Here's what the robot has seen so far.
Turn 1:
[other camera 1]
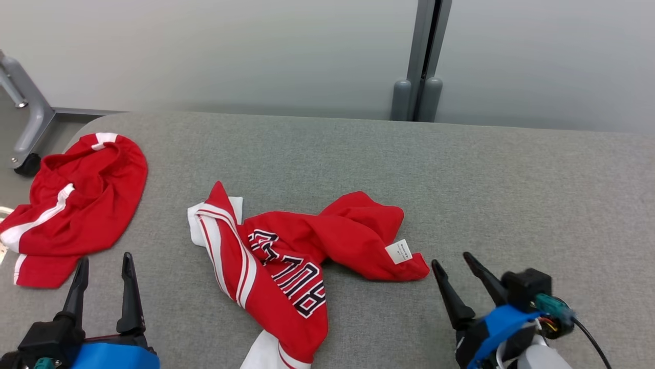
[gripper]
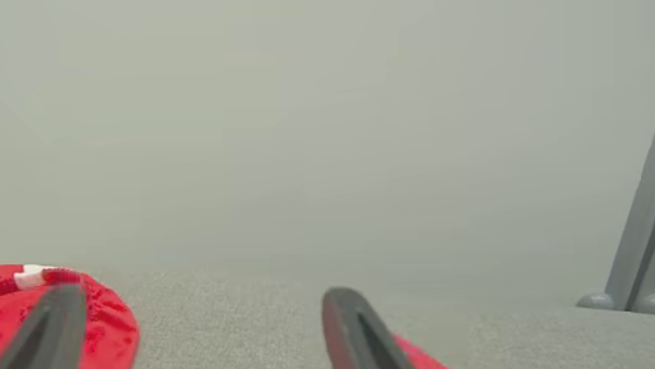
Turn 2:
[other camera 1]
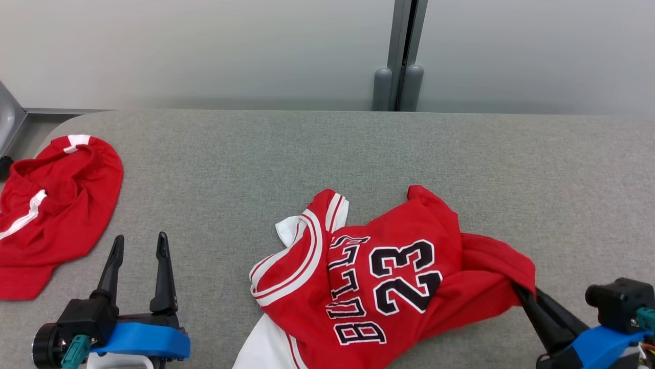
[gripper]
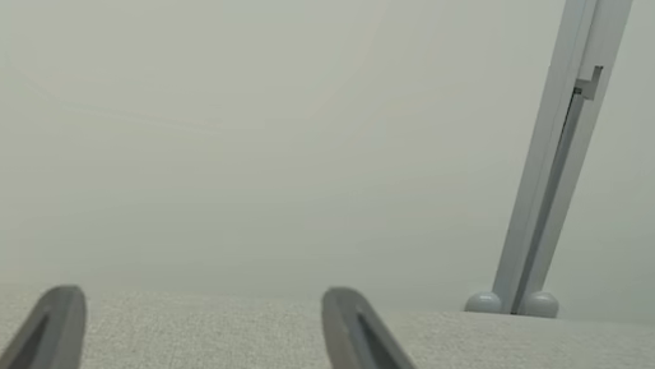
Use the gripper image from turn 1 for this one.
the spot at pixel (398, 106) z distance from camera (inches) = 27.8
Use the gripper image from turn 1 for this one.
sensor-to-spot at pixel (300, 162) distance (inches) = 28.7
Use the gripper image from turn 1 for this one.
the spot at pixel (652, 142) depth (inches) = 27.8
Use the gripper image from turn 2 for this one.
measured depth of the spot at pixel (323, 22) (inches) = 25.5
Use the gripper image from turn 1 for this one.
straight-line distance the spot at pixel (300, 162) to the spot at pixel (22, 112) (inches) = 13.6
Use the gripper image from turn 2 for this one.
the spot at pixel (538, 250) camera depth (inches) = 29.7
